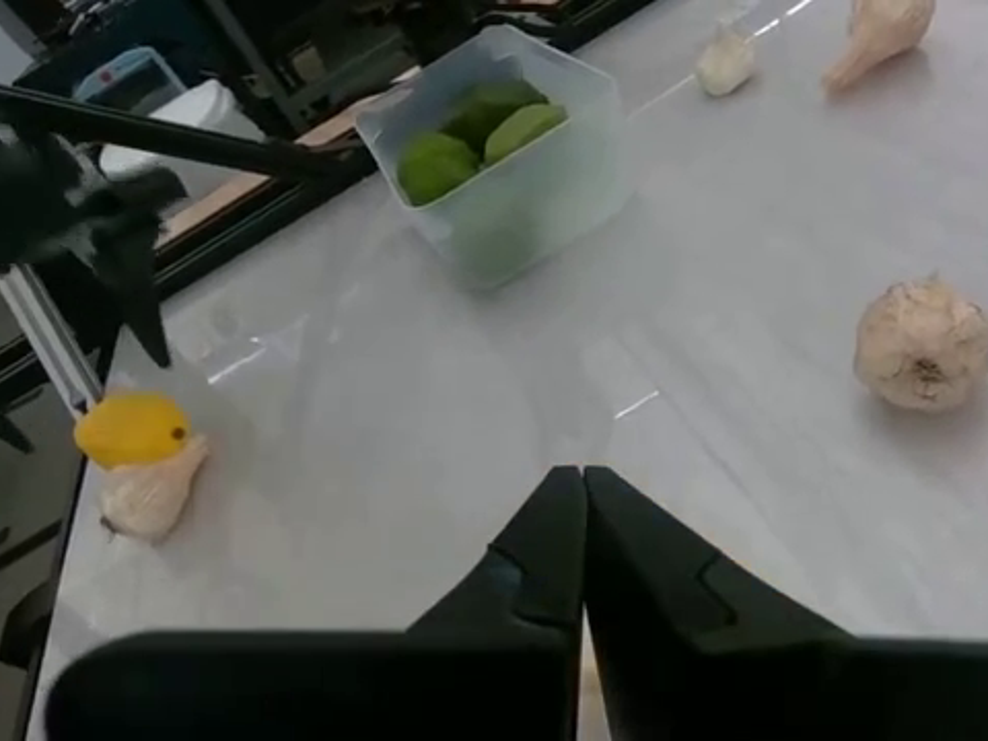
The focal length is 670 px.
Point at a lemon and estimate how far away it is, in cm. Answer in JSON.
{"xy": [130, 433], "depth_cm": 35.2}
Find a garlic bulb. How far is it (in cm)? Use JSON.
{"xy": [925, 330], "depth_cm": 20.5}
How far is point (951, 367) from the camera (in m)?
0.204
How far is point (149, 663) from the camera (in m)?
0.035
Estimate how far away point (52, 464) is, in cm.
219.4
